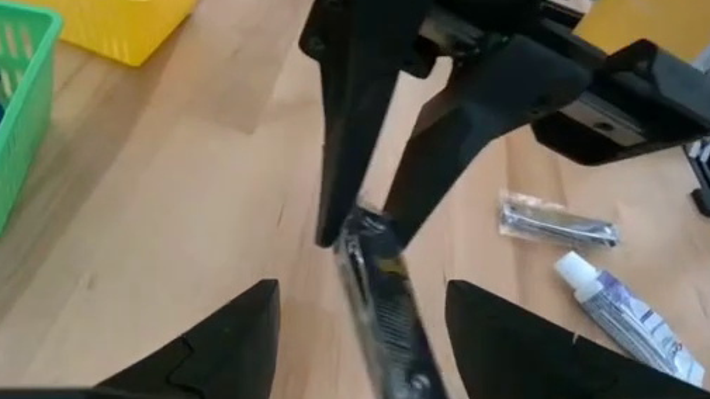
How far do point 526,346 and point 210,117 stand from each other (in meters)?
0.256

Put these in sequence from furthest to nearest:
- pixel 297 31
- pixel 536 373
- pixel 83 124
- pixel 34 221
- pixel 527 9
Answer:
pixel 297 31
pixel 83 124
pixel 34 221
pixel 527 9
pixel 536 373

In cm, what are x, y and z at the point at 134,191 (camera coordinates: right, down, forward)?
(-11.7, -0.4, 23.4)

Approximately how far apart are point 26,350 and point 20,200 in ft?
0.257

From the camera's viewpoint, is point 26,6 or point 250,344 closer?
point 250,344

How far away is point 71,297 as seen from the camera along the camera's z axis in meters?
0.190

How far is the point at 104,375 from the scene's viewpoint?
0.176m

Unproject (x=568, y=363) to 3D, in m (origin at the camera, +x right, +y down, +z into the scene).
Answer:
(0.030, 0.023, 0.065)

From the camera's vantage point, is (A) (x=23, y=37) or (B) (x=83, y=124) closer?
(A) (x=23, y=37)

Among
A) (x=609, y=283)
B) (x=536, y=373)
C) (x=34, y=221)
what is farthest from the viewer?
(x=609, y=283)

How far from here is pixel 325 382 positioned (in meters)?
0.204

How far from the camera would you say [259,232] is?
24.4 centimetres

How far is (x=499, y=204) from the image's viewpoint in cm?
32.1

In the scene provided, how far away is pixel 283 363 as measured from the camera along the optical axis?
20.3cm

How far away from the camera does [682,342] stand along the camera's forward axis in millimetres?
295

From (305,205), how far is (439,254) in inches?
3.34

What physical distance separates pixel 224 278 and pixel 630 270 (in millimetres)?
274

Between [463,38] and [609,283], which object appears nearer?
[463,38]

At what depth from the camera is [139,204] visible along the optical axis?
0.756 feet

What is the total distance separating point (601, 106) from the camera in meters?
0.164

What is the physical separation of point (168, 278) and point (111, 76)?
0.491ft

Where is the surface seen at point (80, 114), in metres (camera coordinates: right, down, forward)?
(-0.159, -0.049, 0.255)

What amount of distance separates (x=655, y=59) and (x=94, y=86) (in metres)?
0.281
